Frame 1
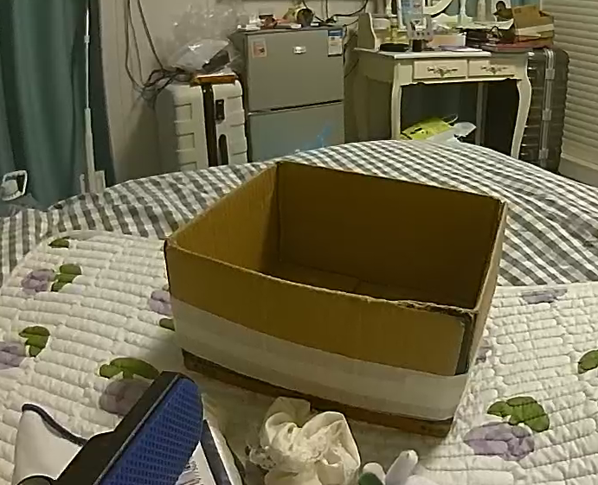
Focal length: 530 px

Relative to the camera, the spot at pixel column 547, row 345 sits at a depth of 0.4 m.
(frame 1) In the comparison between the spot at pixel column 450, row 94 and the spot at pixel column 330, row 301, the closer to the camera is the spot at pixel column 330, row 301.
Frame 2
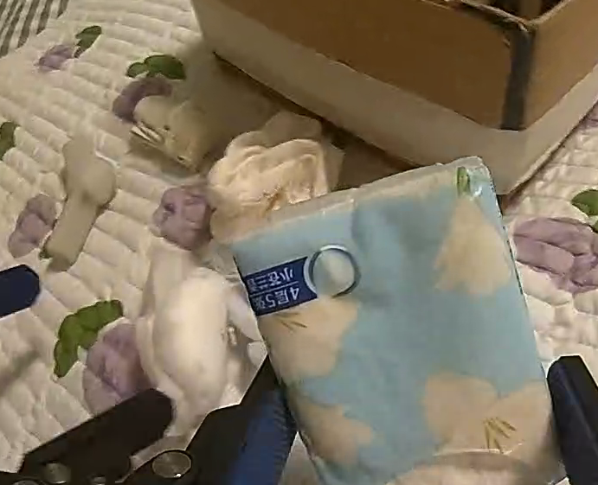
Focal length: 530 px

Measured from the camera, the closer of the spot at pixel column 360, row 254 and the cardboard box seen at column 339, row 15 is the spot at pixel column 360, row 254.
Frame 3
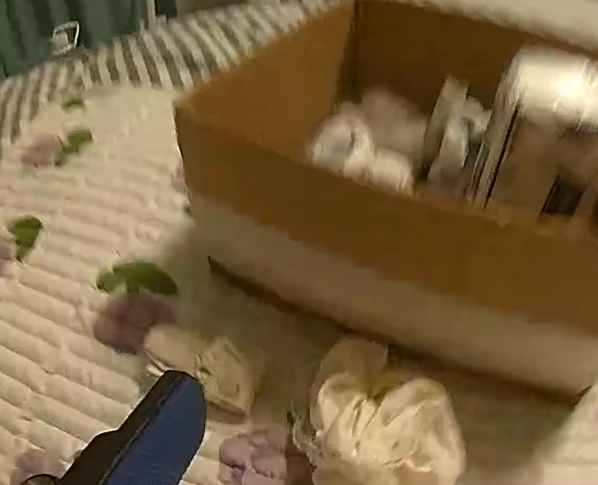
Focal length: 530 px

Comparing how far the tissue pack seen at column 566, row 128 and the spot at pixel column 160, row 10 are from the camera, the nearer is the tissue pack seen at column 566, row 128.
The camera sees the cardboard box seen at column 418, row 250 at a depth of 0.2 m.
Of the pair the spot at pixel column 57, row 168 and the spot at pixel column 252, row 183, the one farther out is the spot at pixel column 57, row 168.
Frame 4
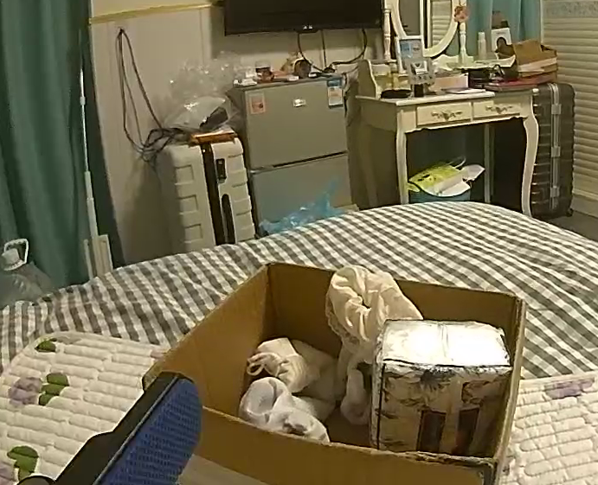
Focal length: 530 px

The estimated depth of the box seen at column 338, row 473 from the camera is 0.3 m.
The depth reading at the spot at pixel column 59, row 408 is 0.4 m.
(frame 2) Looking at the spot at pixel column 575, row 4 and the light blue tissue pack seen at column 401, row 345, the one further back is the spot at pixel column 575, row 4.
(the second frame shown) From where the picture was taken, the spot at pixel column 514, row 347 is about 0.1 m away.
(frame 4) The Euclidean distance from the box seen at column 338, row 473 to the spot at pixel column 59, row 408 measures 0.3 m.
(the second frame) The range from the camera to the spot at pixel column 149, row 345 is 0.2 m.
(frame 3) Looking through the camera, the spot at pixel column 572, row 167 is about 0.2 m away.
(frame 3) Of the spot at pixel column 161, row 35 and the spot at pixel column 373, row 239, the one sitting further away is the spot at pixel column 161, row 35.
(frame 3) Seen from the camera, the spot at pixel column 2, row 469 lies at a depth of 0.2 m.
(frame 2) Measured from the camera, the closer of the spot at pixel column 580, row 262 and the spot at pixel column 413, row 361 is the spot at pixel column 413, row 361.
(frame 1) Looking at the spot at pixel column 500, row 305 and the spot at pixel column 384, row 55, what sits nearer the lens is the spot at pixel column 500, row 305.
